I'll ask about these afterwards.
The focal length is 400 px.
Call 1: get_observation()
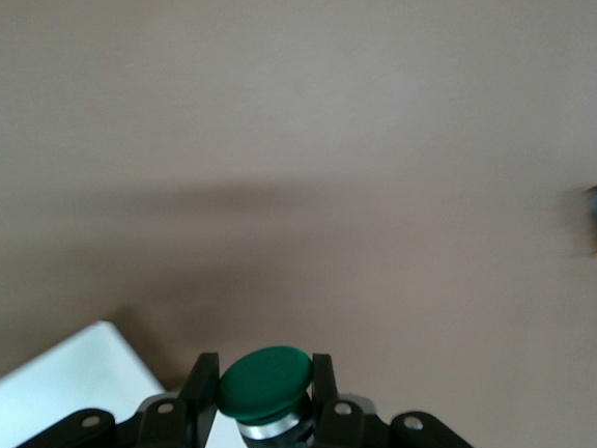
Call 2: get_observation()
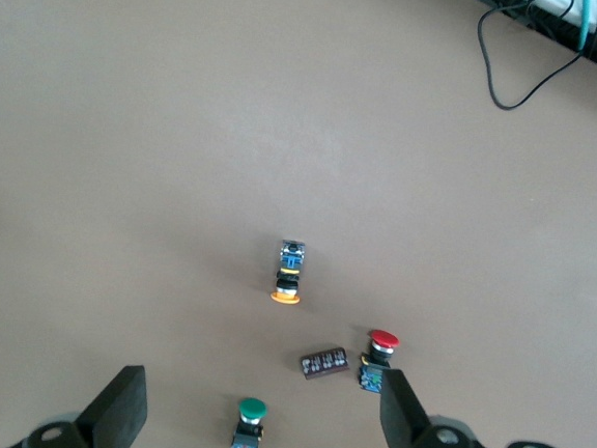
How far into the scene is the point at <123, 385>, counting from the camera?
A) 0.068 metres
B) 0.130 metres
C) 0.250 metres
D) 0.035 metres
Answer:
B
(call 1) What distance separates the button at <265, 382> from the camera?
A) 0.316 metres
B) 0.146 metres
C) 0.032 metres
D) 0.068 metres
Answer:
B
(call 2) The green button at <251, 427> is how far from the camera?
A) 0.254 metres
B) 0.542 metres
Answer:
B
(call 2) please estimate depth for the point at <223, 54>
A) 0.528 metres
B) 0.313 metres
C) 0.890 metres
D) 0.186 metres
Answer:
A
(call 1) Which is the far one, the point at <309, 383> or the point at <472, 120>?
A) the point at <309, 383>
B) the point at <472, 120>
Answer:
B
